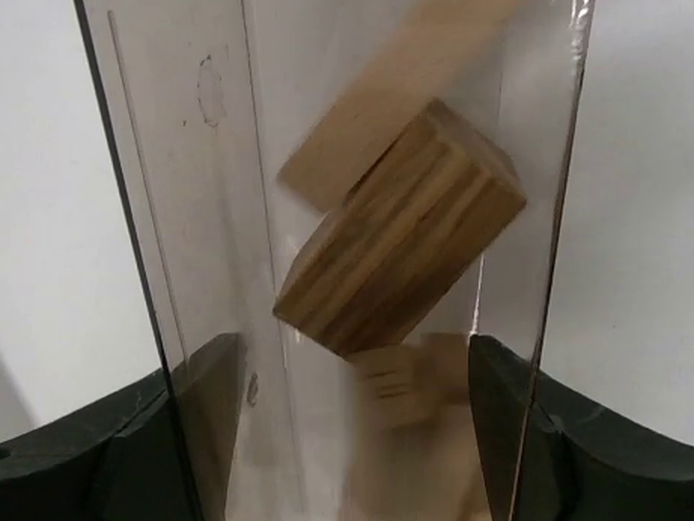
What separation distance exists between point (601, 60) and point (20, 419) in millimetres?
533

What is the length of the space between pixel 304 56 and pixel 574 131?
0.073 meters

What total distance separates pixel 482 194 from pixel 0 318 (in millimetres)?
421

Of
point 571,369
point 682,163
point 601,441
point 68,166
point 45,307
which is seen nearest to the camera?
point 601,441

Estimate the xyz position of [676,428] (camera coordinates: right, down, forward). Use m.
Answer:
(0.093, 0.047, 0.159)

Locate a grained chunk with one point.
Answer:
(402,234)

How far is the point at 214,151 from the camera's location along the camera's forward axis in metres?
0.157

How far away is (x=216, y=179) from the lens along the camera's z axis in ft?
0.525

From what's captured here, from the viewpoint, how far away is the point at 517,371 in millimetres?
110

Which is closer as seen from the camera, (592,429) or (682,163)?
(592,429)

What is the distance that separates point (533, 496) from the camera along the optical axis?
9.0 centimetres

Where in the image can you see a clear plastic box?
[176,213]

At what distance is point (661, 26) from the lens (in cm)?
13.1

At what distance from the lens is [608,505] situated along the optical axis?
0.061 meters

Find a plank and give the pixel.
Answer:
[419,51]

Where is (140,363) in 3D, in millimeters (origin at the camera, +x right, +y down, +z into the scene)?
(-113, 57, 326)

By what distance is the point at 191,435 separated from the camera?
0.111 meters

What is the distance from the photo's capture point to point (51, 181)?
31.3 cm

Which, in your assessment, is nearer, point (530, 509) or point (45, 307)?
point (530, 509)

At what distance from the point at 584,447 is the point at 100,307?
30.7cm
